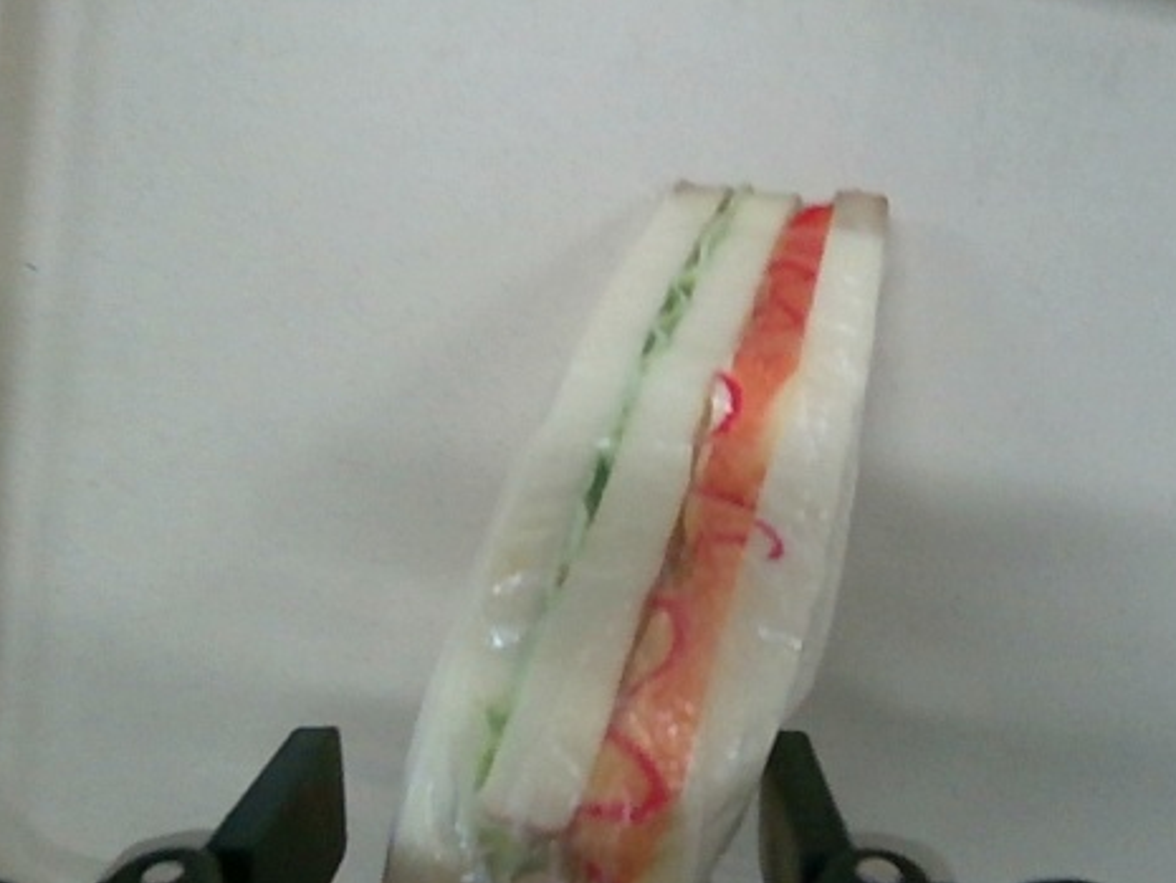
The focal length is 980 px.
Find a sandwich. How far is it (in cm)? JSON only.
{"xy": [648, 590], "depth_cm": 14.1}
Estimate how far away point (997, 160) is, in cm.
20.4
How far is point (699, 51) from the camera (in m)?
0.204
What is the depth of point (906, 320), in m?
0.211
